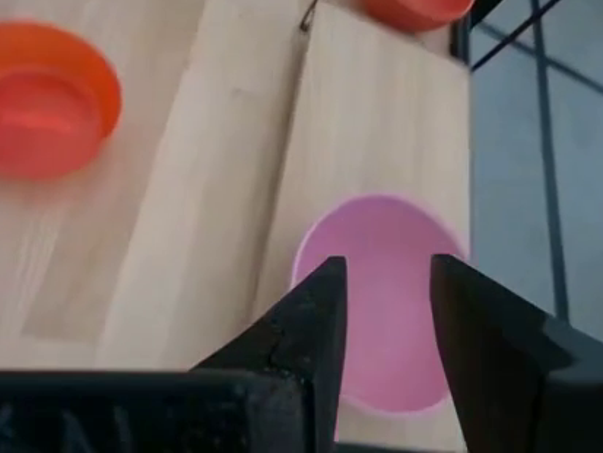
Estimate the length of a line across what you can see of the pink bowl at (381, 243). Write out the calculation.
Real span: about 14.3 cm
Opposite edges: (361, 407), (385, 194)
Span in pixels = sqrt((385 - 361)^2 + (407 - 194)^2) = 214 px
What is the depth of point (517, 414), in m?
0.064
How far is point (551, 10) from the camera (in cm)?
241.5
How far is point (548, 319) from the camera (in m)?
0.072
